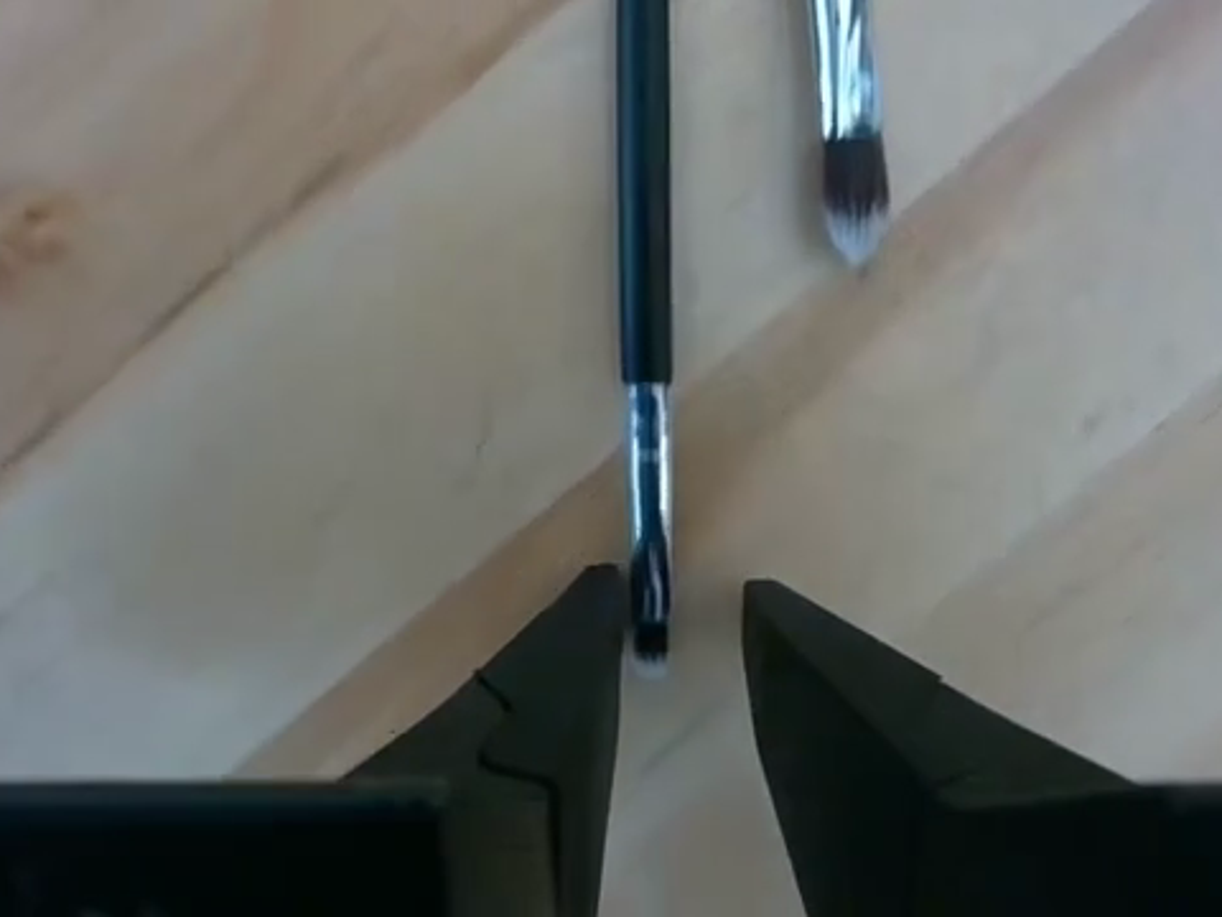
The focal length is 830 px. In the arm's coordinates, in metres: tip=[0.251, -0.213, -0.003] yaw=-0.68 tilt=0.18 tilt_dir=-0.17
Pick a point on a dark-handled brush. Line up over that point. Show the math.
Dark-handled brush: at (647, 233)
Spot straight below the gripper: (682, 609)
Offset right in the image ≈ -0.006 m
Offset up in the image ≈ 0.048 m
Image right, in the arm's axes = (cos(yaw), sin(yaw)) = (cos(-0.68), sin(-0.68)) = (0.778, -0.629)
Image up, in the arm's axes = (-sin(yaw), cos(yaw)) = (0.629, 0.778)
Move = offset right × image right + offset up × image up = -0.006 × (0.778, -0.629) + 0.048 × (0.629, 0.778) = (0.026, 0.041) m
Goal = tip + move = (0.251, -0.213) + (0.026, 0.041) = (0.277, -0.172) m
Length of the move = √(0.026² + 0.041²) = 0.049 m
Already lined up (within 0.02 m)? 0.049 ≥ 0.02, so no
